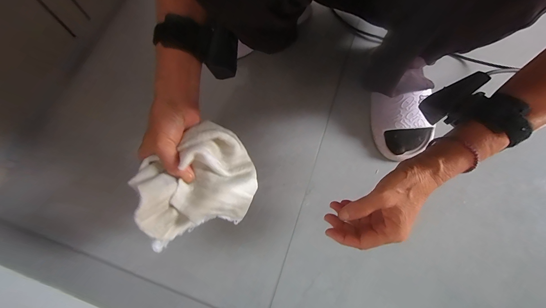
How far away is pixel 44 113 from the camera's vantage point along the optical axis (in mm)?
439

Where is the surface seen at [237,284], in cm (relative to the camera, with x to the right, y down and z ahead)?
(-5.1, 18.8, 36.1)

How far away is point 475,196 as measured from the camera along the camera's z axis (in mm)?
405

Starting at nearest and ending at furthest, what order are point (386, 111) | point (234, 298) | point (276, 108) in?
point (234, 298) → point (386, 111) → point (276, 108)

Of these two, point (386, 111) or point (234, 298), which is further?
point (386, 111)

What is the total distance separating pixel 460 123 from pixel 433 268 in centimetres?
22.8

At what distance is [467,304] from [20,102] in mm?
936

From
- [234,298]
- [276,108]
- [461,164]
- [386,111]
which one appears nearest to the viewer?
[461,164]

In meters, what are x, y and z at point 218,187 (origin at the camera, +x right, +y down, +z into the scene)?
(-0.064, 0.039, 0.290)

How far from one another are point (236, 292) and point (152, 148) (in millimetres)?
233

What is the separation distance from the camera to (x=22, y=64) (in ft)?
1.813

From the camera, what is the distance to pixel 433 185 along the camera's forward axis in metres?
0.256

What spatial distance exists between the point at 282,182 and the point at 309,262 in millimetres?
126

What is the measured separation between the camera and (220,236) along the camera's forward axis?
37.6 centimetres

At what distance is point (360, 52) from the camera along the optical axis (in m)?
0.481

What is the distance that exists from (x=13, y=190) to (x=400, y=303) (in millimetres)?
633

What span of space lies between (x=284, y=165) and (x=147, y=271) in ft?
0.845

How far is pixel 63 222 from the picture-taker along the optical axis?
41.5 cm

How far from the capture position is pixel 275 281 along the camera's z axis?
0.360 m

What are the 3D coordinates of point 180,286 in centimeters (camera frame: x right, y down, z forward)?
(-13.4, 19.2, 36.3)

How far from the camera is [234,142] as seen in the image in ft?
1.004

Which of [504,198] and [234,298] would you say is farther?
[504,198]

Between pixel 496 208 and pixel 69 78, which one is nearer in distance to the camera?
pixel 496 208
